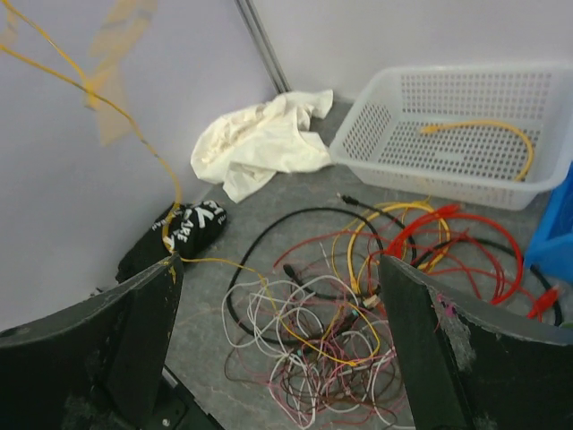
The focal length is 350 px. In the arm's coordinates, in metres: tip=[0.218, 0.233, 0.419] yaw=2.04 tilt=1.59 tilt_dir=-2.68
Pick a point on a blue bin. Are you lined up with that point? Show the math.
Blue bin: pixel (550, 251)
Spot straight below the gripper: below the image
Gap right in the image ≈ 0.214 m
Gap up in the image ≈ 0.158 m
Image right, in the arm's axes = (cos(yaw), sin(yaw)) = (cos(2.04), sin(2.04)) = (-0.452, 0.892)
Image up, in the arm's axes = (-sin(yaw), cos(yaw)) = (-0.892, -0.452)
Move = gap right * image right + gap up * image up = 0.214 * (-0.452, 0.892) + 0.158 * (-0.892, -0.452) = (-0.238, 0.119) m
New position = tip + move = (0.218, 0.233) + (-0.238, 0.119) = (-0.020, 0.352) m
Length of the move = sqrt((-0.238)^2 + 0.119^2) = 0.266 m
Lined up (within 0.02 m)? 0.266 >= 0.02, so no
